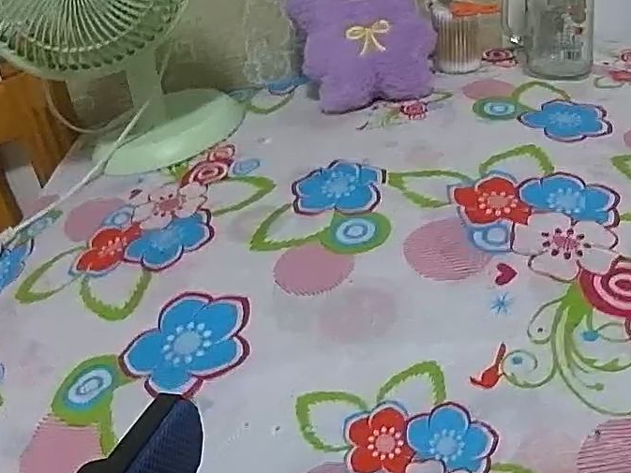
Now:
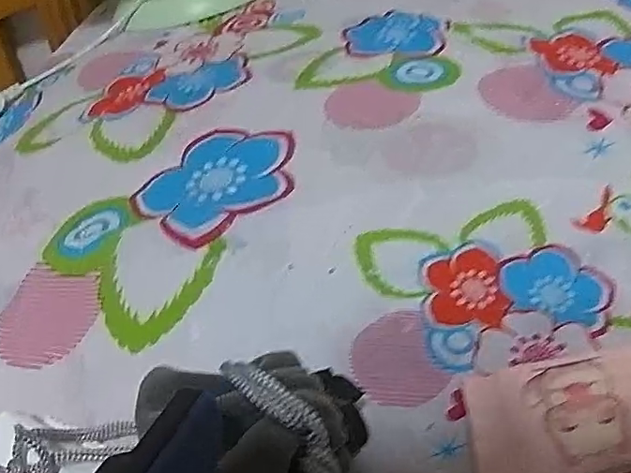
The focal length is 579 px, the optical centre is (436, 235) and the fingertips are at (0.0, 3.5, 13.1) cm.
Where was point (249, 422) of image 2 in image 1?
out of view
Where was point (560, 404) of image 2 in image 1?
out of view
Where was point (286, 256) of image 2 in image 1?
[243, 415]
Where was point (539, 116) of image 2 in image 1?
[453, 275]
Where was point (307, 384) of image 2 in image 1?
out of view
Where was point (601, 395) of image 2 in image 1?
out of view
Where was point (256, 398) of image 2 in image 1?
out of view
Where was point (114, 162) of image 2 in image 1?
[102, 320]
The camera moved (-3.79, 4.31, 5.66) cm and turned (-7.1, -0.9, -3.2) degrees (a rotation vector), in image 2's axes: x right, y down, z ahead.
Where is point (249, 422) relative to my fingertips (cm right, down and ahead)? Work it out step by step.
Same point in image 1: out of view, so can't triangulate
Estimated depth ≈ 12.9 cm
Right of the camera ≈ -4.5 cm
Down from the camera ≈ 4.5 cm
From the fingertips = (right, down, depth) − fingertips = (-4.5, 4.5, 12.9) − (0.0, 3.5, 13.1) = (-4.5, 1.0, -0.2) cm
Between the fingers? maybe
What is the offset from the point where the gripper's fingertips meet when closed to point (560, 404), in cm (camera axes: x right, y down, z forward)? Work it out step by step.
Same point in image 1: out of view, so can't triangulate
Estimated depth ≈ 16.1 cm
Right of the camera ≈ 3.6 cm
Down from the camera ≈ 4.9 cm
From the fingertips = (right, down, depth) − fingertips = (3.6, 4.9, 16.1) − (0.0, 3.5, 13.1) = (3.6, 1.4, 3.0) cm
Between the fingers? no
